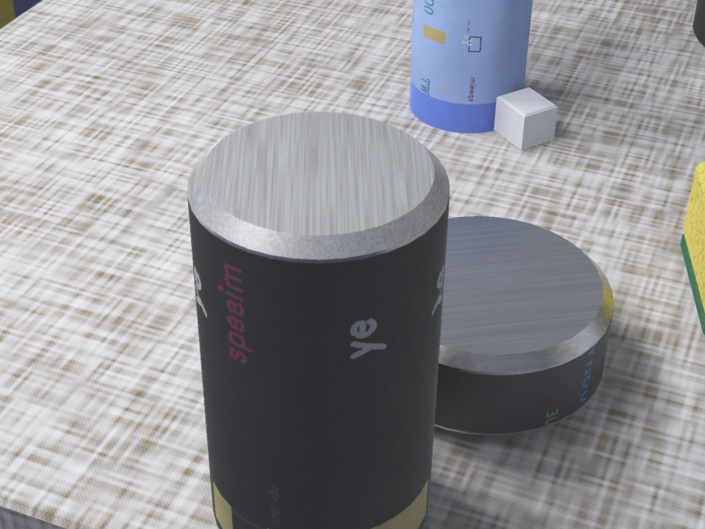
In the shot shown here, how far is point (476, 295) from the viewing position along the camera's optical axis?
0.41 metres

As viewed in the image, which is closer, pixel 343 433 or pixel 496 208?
pixel 343 433

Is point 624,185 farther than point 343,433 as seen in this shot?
Yes

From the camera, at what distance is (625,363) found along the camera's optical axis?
0.44 meters

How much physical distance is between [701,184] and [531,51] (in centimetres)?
19.0

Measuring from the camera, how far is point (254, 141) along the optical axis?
32.4 cm

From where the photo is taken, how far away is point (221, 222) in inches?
11.73

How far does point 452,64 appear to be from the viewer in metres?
0.55

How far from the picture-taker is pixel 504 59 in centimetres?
55.1

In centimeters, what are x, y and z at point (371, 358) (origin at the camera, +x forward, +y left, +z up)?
(31.1, -0.5, -2.3)

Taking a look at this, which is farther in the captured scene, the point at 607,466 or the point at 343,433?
the point at 607,466

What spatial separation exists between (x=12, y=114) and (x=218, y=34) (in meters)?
0.12

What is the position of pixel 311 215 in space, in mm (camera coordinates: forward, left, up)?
(297, 10, 12)

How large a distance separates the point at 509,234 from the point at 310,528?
5.75 inches

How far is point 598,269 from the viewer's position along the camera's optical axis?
42.9 cm

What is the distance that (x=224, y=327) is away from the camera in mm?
314

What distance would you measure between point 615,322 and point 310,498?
16.9 cm

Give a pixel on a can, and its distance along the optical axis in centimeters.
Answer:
(518, 328), 40.2 centimeters
